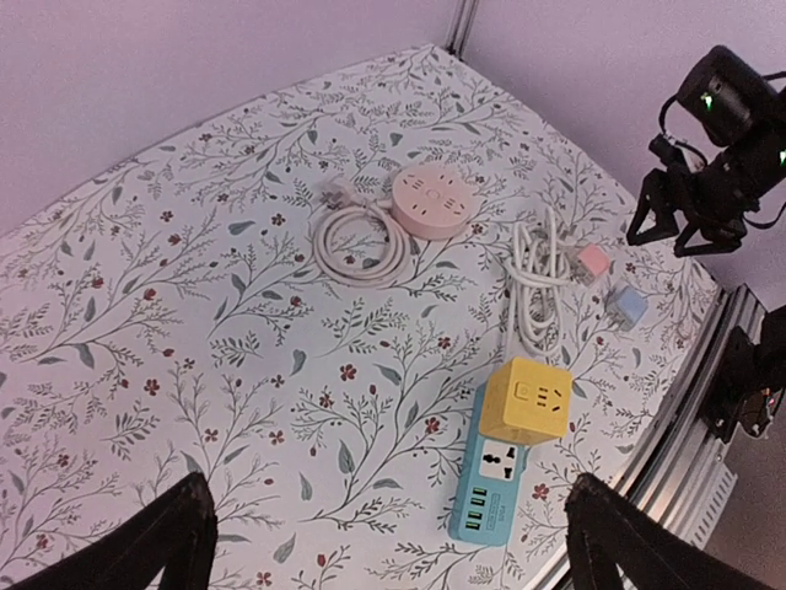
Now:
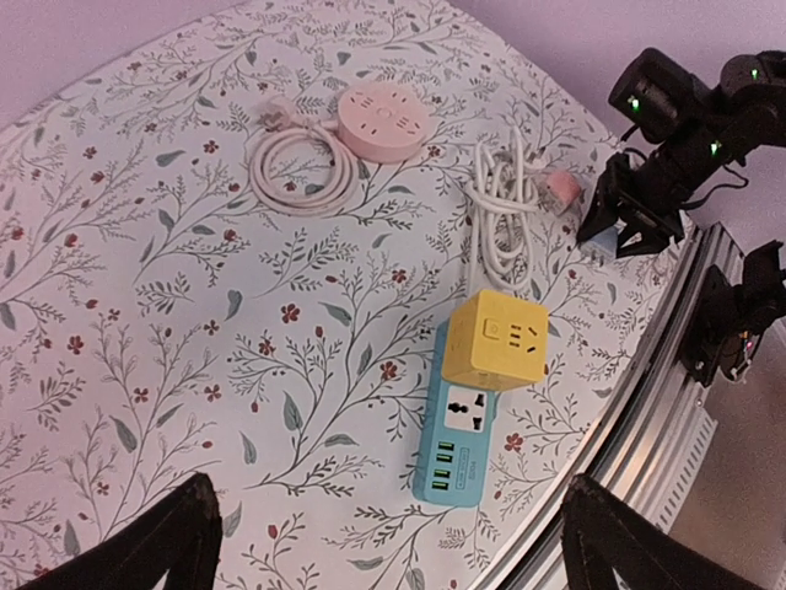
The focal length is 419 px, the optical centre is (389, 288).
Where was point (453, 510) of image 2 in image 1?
[483, 550]
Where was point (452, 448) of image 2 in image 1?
[485, 493]
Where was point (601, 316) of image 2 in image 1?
[625, 379]
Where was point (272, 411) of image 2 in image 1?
[328, 455]
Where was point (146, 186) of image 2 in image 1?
[220, 251]
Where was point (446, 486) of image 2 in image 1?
[478, 526]
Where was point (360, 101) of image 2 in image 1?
[411, 183]
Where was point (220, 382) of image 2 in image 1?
[283, 429]
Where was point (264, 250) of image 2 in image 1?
[326, 316]
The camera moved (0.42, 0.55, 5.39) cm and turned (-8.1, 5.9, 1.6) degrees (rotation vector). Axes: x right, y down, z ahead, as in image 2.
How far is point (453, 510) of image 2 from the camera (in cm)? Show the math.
In image 1: (483, 550)
Lens distortion: too large to triangulate
Estimated depth: about 31.5 cm
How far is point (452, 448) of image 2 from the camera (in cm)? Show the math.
In image 1: (485, 493)
Lens distortion: too large to triangulate
Estimated depth: about 30.6 cm
